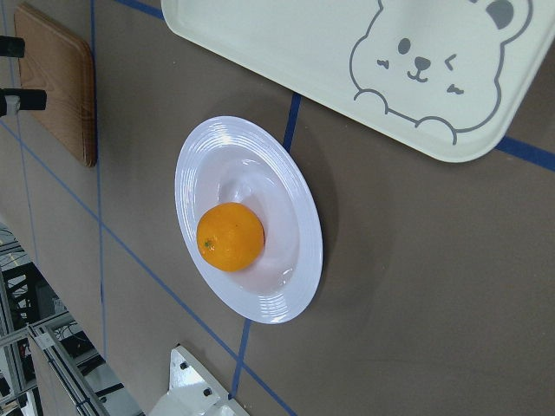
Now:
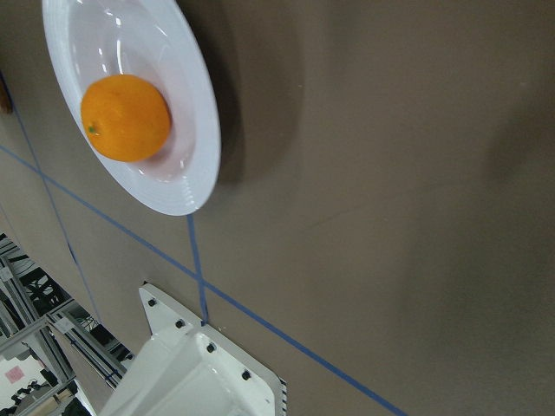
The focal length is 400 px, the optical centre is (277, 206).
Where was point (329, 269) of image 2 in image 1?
[372, 395]
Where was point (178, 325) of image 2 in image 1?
[205, 393]
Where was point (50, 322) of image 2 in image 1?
[31, 335]
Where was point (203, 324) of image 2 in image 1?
[230, 398]
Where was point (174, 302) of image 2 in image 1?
[205, 371]
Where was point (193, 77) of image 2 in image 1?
[311, 242]
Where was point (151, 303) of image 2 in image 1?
[182, 366]
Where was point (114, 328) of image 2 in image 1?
[120, 369]
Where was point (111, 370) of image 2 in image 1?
[83, 397]
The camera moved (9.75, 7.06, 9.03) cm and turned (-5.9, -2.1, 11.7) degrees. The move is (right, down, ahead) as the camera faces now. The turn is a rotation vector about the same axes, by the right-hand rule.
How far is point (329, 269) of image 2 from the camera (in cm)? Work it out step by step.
In image 1: (372, 395)
Lens distortion: small
With the camera's turn undone = (372, 395) rotated by (5.9, 2.1, -11.7) degrees = (415, 325)
Parallax in x = 415 - 329 = 86 px
Pixels from centre = 415 - 277 = 138 px
Depth = (focal length × move right - pixels from centre × move ahead) / parallax = (400 × 9.75 - 138 × 9.03) / 86 = (3900 - 1246.14) / 86 = 2653.86 / 86 = 30.9 cm
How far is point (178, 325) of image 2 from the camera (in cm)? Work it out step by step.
In image 1: (205, 393)
Lens distortion: small
With the camera's turn undone = (205, 393) rotated by (5.9, 2.1, -11.7) degrees = (256, 353)
Parallax in x = 256 - 178 = 78 px
Pixels from centre = 256 - 277 = -21 px
Depth = (focal length × move right - pixels from centre × move ahead) / parallax = (400 × 9.75 - (-21) × 9.03) / 78 = (3900 - (-189.63)) / 78 = 4089.63 / 78 = 52.4 cm
